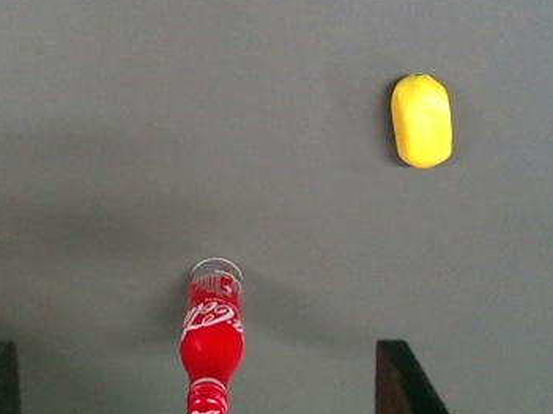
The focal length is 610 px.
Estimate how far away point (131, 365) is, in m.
0.619
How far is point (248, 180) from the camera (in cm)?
56.2
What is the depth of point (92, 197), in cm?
56.8
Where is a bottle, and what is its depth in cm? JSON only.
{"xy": [211, 343], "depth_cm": 46.5}
